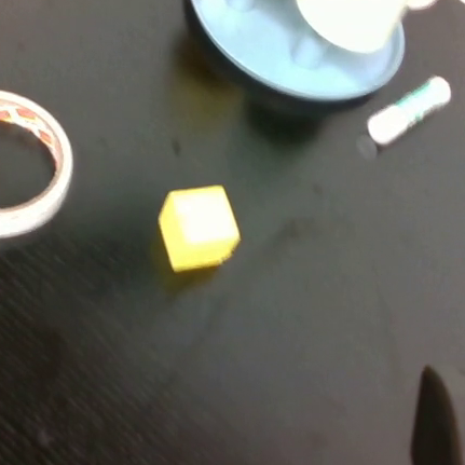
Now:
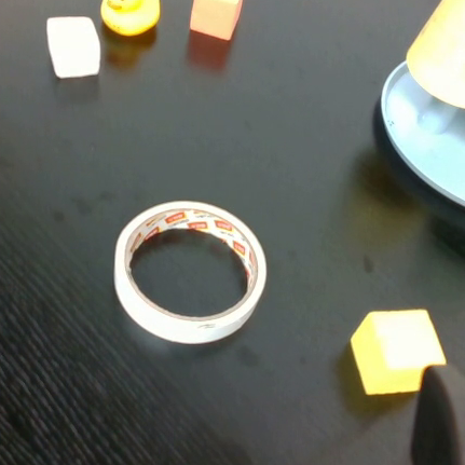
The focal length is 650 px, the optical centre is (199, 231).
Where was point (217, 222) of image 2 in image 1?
[19, 111]
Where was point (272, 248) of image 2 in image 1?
[81, 136]
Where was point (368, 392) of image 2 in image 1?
[174, 267]
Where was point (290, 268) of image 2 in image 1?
[100, 154]
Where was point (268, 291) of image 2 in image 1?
[76, 179]
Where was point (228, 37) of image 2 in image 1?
out of view
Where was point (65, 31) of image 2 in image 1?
out of view
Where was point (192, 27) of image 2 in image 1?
out of view
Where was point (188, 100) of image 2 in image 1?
out of view
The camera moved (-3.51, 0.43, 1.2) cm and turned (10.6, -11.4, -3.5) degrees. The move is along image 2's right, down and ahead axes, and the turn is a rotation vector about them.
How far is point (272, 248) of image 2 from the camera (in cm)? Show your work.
Match in image 1: (81, 136)
Lens distortion: small
With the camera's turn undone = (81, 136) rotated by (-10.6, 11.4, 3.5) degrees = (215, 255)
Disparity in x = 215 − 272 = -57 px
Pixels from centre = 215 − 199 = 16 px
Depth = (focal length × move right − pixels from centre × move ahead) / disparity = (650 × (-3.51) − 16 × 1.2) / (-57) = (-2281.5 − 19.2) / (-57) = -2300.7 / (-57) = 40.4 cm
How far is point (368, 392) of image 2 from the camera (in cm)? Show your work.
Match in image 1: (174, 267)
Lens distortion: small
With the camera's turn undone = (174, 267) rotated by (-10.6, 11.4, 3.5) degrees = (300, 394)
Disparity in x = 300 − 368 = -68 px
Pixels from centre = 300 − 199 = 101 px
Depth = (focal length × move right − pixels from centre × move ahead) / disparity = (650 × (-3.51) − 101 × 1.2) / (-68) = (-2281.5 − 121.2) / (-68) = -2402.7 / (-68) = 35.3 cm
